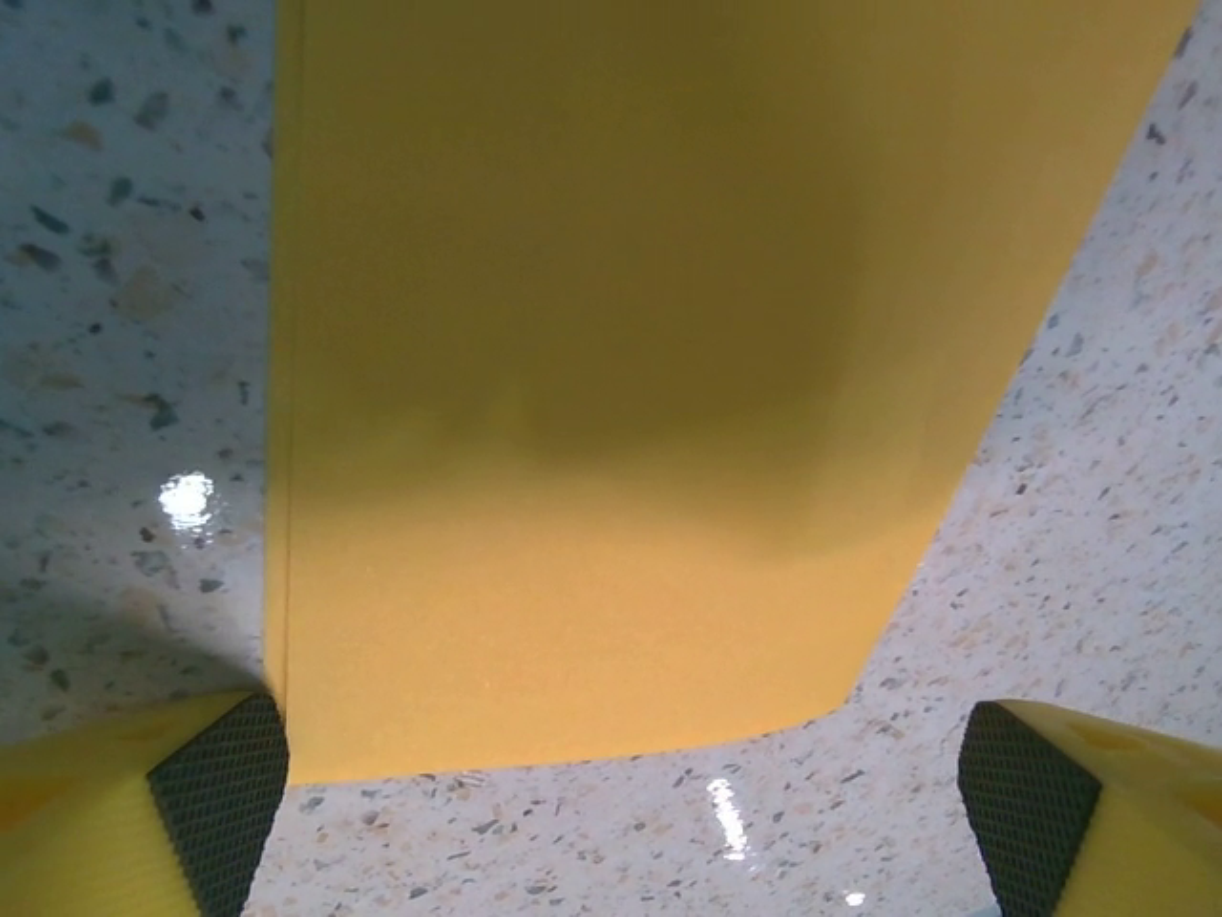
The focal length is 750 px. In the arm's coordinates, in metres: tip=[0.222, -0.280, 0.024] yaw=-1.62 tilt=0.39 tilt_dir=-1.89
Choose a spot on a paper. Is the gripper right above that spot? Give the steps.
Paper: at (631, 383)
Going straight down, the gripper lands at: (582, 649)
Offset right in the image ~ 0.007 m
Offset up in the image ~ 0.040 m
Image right, in the arm's axes = (cos(yaw), sin(yaw)) = (cos(-1.62), sin(-1.62)) = (-0.049, -0.999)
Image up, in the arm's axes = (-sin(yaw), cos(yaw)) = (0.999, -0.049)
Move = offset right * image right + offset up * image up = 0.007 * (-0.049, -0.999) + 0.040 * (0.999, -0.049) = (0.040, -0.009) m
New position = tip + move = (0.222, -0.280) + (0.040, -0.009) = (0.262, -0.289) m
Distance to move = sqrt(0.040**2 + (-0.009)**2) = 0.041 m
Lined up (within 0.02 m)? 0.041 >= 0.02, so no
